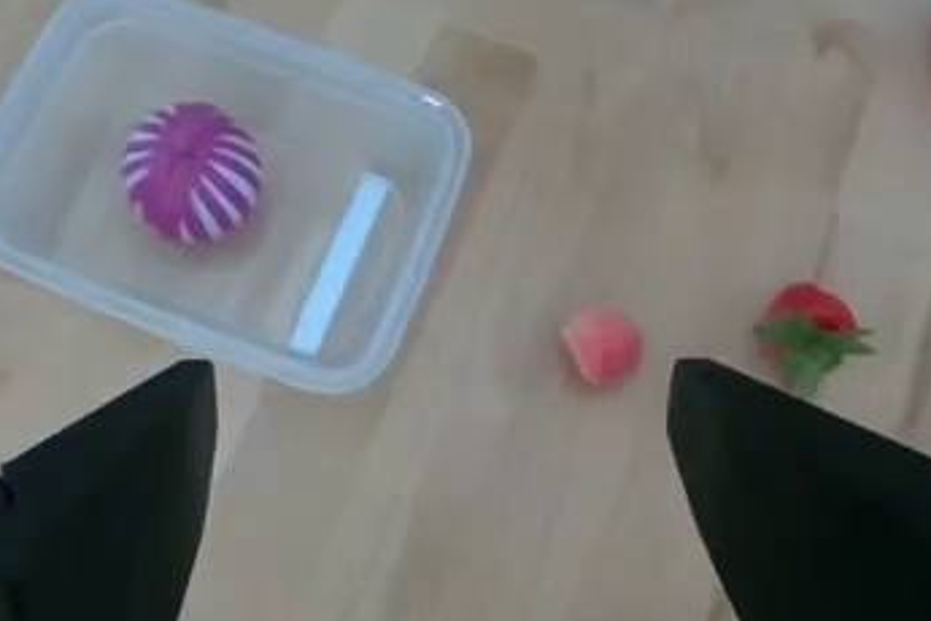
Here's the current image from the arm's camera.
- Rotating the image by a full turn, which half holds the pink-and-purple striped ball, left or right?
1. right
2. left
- 2.
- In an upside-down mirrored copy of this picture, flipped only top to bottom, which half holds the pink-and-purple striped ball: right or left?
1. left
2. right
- 1.
